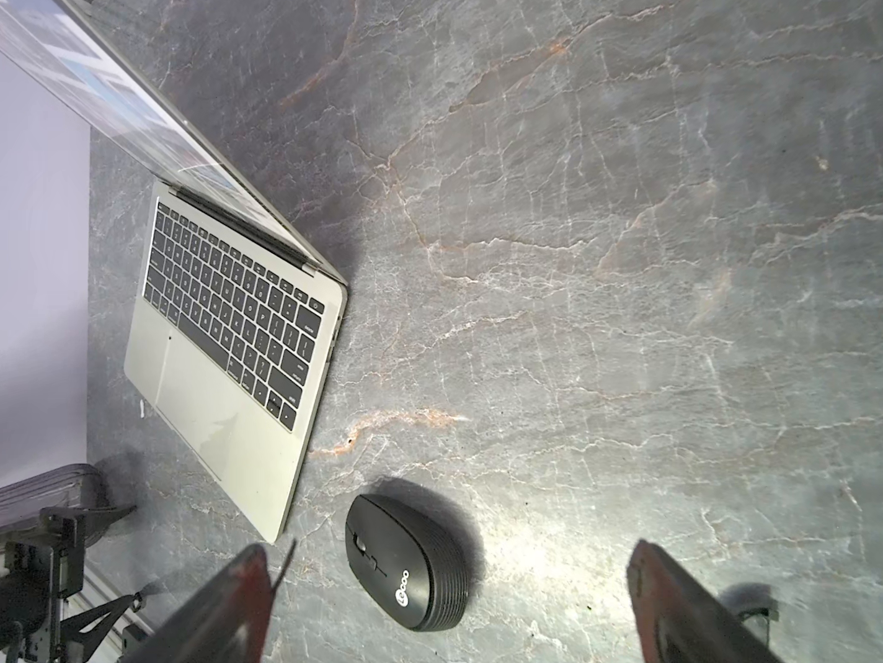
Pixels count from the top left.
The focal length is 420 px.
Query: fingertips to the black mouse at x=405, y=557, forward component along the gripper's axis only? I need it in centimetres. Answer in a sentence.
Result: The forward distance from the fingertips along the approach axis to the black mouse at x=405, y=557 is 10.3cm.
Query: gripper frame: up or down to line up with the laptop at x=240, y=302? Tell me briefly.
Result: It's down in the gripper's frame.
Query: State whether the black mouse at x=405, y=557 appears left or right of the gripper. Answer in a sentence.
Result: The black mouse at x=405, y=557 is positioned to the gripper's left.
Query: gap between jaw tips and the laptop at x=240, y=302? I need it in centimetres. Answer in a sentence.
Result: Distance from the claw tips to the laptop at x=240, y=302 is estimated at 33.7cm.
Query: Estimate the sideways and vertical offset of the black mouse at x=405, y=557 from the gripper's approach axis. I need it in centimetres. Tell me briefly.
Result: The gripper should go 2.7cm to the left and 13.2cm down.
